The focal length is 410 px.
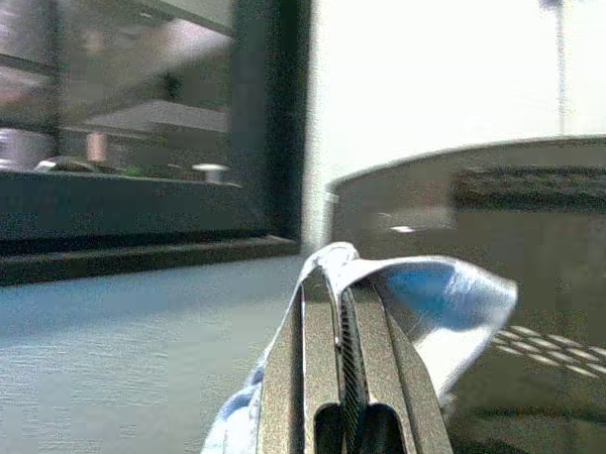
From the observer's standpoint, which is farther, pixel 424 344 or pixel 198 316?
pixel 198 316

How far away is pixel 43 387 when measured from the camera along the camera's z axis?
37.6 centimetres

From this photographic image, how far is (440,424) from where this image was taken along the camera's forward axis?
68 millimetres

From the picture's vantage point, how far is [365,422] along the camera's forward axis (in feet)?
0.239

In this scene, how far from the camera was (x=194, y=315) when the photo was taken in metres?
0.505

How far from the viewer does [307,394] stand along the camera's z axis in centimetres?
7.4

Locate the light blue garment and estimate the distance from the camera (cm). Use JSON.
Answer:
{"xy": [428, 301], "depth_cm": 9.0}

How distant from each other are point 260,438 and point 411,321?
0.128 feet

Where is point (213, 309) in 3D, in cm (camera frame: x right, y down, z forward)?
(-11.5, 10.6, 52.4)

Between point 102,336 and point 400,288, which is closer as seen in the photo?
point 400,288

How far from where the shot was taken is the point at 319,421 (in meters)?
0.072

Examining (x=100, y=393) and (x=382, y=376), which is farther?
(x=100, y=393)

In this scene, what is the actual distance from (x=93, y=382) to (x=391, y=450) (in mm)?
420

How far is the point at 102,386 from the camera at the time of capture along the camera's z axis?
409 mm

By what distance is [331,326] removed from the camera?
0.236ft

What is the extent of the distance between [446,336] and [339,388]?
38mm

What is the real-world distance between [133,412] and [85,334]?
0.094m

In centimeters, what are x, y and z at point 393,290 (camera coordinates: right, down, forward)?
(1.9, 1.3, 8.7)
